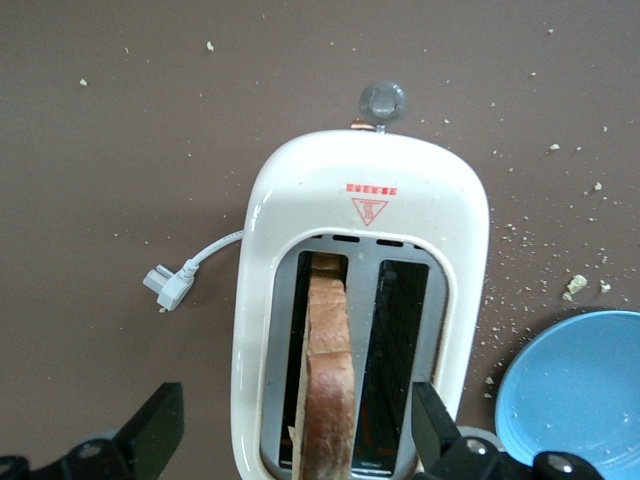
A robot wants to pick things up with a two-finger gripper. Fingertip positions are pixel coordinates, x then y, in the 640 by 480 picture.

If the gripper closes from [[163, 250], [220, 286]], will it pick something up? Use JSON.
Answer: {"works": true}

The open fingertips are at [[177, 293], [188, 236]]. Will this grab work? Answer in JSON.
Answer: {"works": false, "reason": "finger_hits_object"}

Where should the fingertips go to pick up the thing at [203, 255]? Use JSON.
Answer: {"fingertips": [[157, 247], [208, 283]]}

